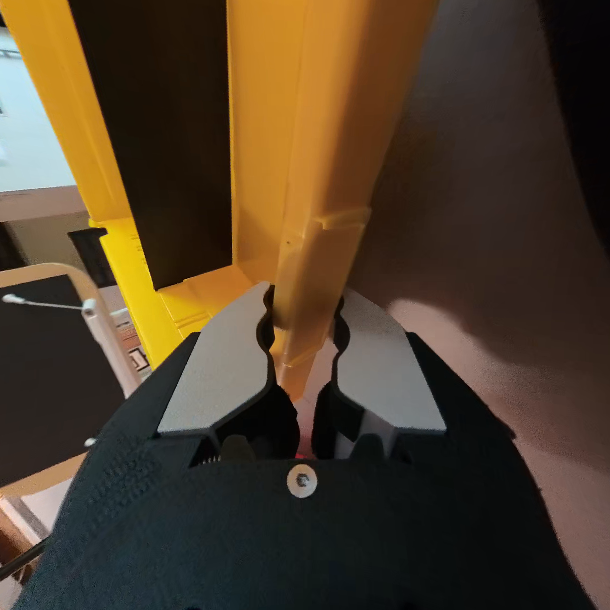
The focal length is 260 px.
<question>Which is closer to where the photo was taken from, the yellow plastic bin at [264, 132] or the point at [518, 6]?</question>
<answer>point at [518, 6]</answer>
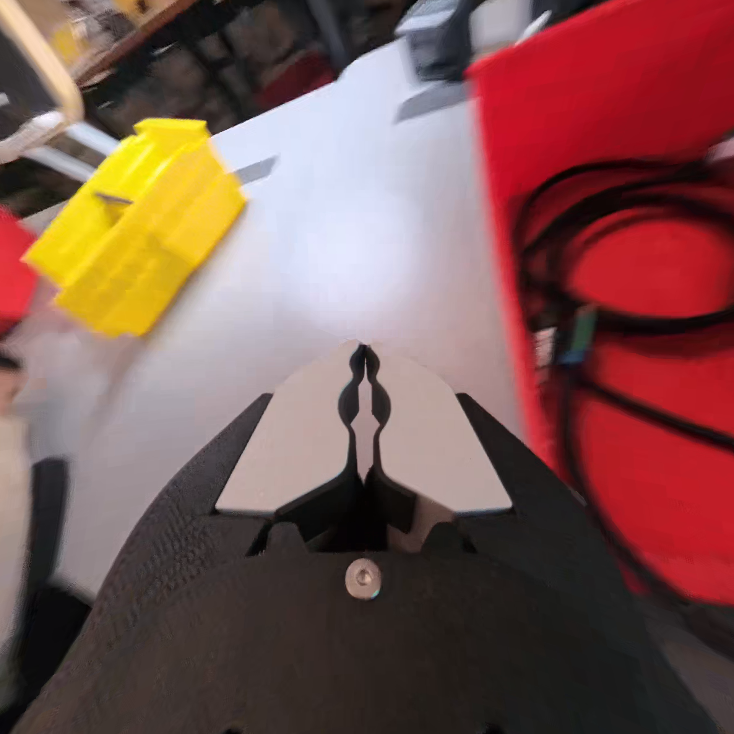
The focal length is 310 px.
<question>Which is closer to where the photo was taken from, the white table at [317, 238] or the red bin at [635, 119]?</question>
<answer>red bin</answer>
